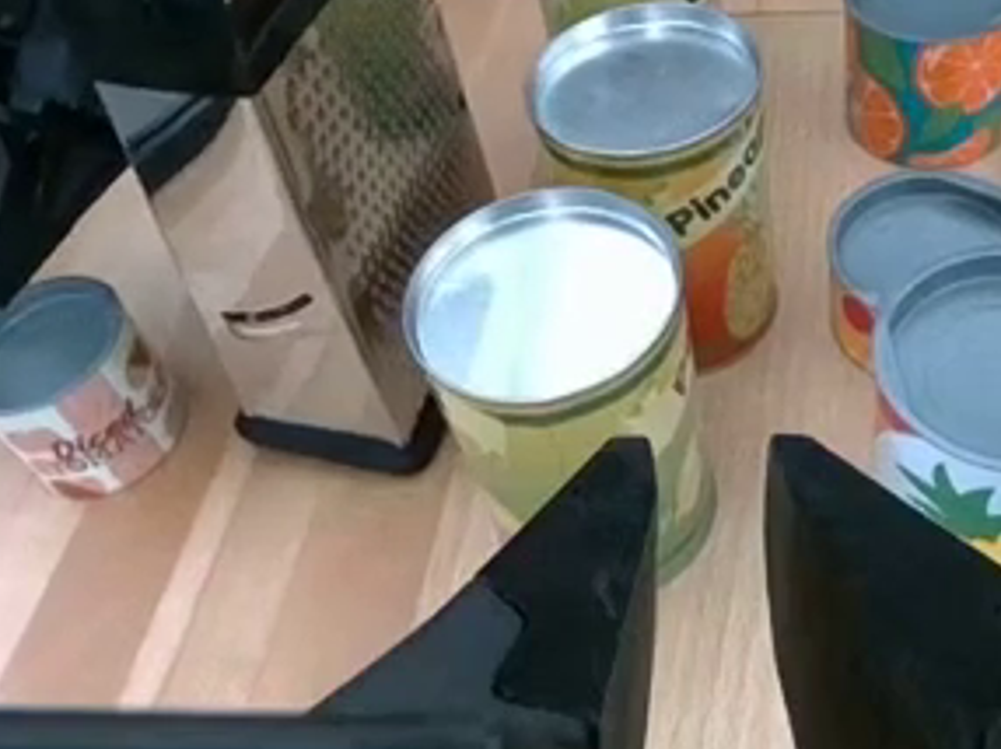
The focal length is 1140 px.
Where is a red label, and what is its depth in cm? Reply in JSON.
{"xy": [47, 383], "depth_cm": 40.5}
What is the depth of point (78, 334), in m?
0.414
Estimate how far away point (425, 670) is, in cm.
6.3
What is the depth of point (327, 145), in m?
0.347
